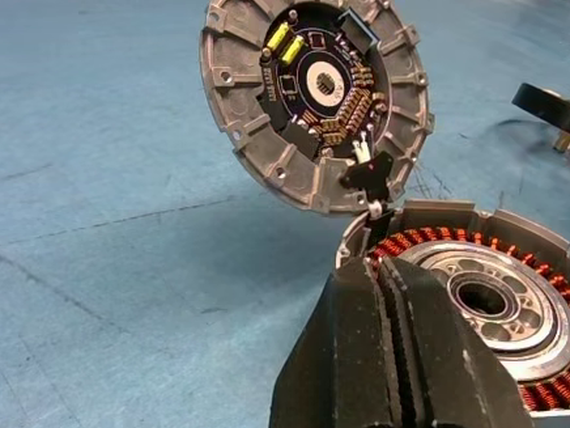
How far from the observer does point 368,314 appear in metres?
0.075

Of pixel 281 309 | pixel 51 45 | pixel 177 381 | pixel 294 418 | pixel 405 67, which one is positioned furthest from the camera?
pixel 51 45

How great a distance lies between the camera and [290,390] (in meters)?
0.067

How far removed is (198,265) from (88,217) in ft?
0.161

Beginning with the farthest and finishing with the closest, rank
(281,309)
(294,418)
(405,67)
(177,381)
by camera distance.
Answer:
(405,67) > (281,309) > (177,381) > (294,418)

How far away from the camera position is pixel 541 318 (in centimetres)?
15.2

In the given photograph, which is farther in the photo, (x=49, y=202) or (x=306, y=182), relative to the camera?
(x=49, y=202)

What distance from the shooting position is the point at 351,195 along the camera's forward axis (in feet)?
0.583

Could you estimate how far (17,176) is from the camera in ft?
0.729

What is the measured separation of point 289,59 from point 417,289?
0.115 meters

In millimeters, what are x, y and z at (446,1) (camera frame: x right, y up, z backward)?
(196, 258, -620)

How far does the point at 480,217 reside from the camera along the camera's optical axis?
19.2 centimetres

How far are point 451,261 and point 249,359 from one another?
0.074 m

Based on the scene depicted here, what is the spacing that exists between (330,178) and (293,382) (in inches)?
4.50

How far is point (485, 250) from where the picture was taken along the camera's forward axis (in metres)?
0.178

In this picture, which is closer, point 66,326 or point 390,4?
point 66,326

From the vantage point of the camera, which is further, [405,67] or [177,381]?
[405,67]

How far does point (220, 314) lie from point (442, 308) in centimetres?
11.1

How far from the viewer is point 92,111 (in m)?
0.274

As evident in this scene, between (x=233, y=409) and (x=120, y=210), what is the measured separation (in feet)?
0.331

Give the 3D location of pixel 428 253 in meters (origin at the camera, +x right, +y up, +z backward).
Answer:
(0.049, -0.014, -0.174)

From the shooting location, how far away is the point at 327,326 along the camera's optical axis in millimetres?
74

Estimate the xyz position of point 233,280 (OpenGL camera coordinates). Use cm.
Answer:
(-1.8, -2.4, -18.9)
